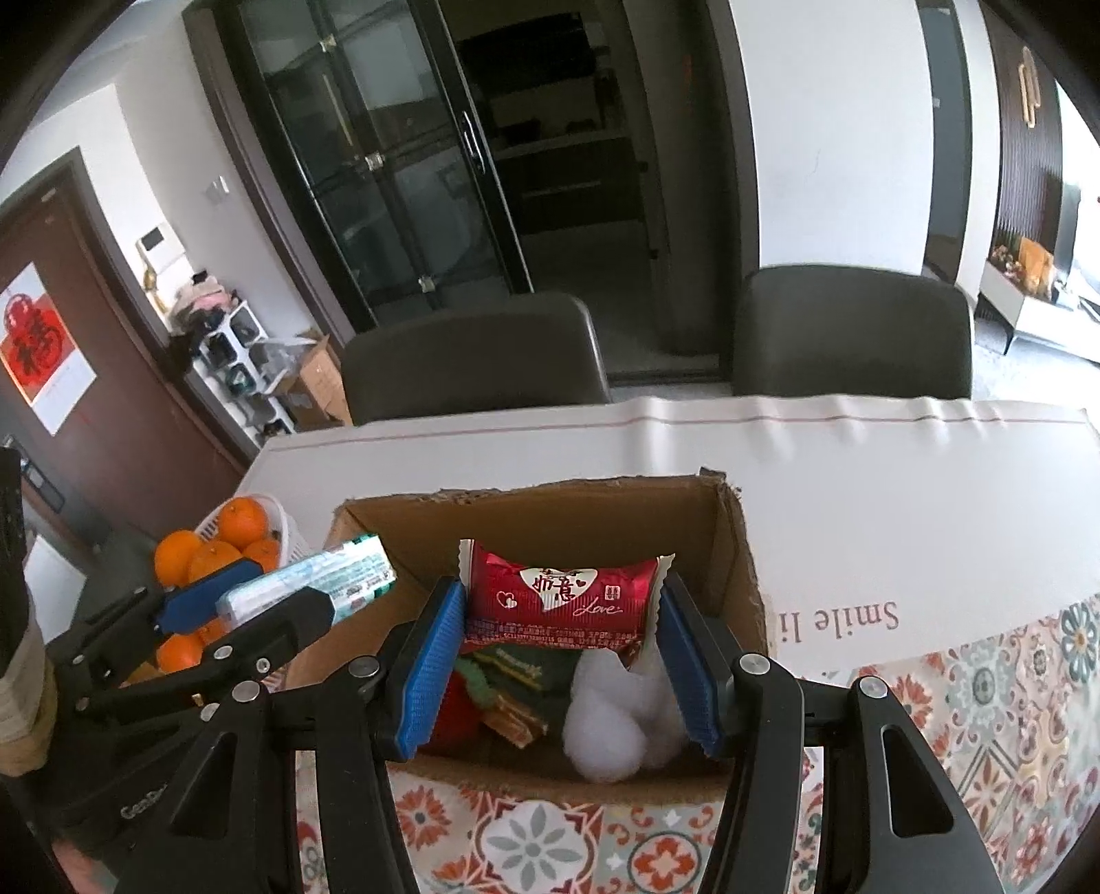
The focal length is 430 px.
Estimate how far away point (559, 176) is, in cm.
238.8
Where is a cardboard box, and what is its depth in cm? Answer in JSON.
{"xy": [612, 522], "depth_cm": 23.3}
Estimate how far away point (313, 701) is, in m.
0.07
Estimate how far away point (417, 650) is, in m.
0.08
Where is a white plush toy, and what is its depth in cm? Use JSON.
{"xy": [624, 724], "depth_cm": 16.7}
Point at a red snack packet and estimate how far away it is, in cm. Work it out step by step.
Position in the image: (513, 603)
Edges: (467, 593), (649, 607)
Apparent span = √((649 - 467)² + (607 - 593)²) = 183 px
Real span ≈ 5.1 cm
Depth = focal length × real span / apparent span = 430 × 5.1 / 183 = 12.0 cm
